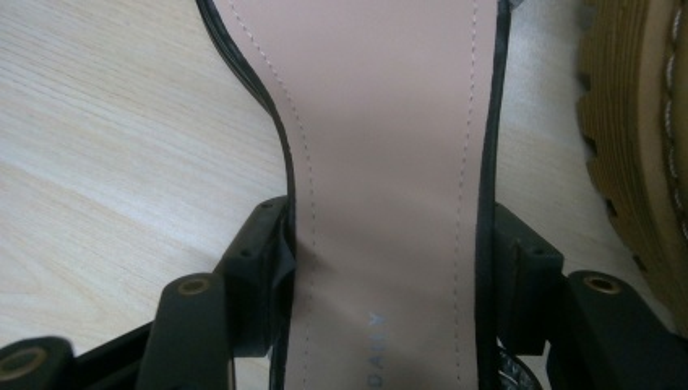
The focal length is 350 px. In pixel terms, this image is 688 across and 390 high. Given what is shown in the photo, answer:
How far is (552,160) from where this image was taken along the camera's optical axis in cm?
11.3

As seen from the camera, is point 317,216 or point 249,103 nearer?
point 317,216

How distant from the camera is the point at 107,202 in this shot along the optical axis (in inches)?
5.17

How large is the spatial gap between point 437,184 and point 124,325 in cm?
13.7

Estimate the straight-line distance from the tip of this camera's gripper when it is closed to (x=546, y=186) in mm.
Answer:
58

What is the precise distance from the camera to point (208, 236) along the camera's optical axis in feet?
0.422

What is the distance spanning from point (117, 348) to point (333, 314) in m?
0.042

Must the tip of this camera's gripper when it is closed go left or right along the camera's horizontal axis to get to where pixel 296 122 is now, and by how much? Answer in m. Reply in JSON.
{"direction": "left", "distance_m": 0.020}

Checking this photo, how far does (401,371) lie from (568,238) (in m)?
0.078

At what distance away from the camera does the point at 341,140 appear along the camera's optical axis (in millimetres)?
82

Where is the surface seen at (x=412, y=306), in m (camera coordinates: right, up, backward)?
(0.016, -0.025, -0.080)

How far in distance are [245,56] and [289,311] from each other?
60 mm

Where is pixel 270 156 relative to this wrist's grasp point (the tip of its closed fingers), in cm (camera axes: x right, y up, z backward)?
(-3.3, 1.9, -0.6)

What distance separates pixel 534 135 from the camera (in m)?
0.111

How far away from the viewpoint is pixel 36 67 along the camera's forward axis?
12.4 centimetres

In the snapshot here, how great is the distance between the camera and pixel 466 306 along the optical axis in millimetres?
80

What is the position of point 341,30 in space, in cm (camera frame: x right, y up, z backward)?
(0.0, 3.8, -8.0)

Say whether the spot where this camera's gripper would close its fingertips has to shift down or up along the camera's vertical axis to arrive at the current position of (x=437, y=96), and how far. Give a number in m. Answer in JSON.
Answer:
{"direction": "up", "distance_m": 0.029}

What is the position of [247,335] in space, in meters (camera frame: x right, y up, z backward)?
(-0.020, -0.029, -0.073)

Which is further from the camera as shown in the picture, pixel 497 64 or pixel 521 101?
pixel 521 101

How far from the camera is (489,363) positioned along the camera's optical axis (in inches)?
3.16

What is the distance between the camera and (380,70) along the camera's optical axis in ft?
0.263

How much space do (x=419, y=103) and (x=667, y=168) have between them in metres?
0.066

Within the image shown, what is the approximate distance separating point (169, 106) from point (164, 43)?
0.020 m

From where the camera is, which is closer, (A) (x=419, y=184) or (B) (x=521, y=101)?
(A) (x=419, y=184)
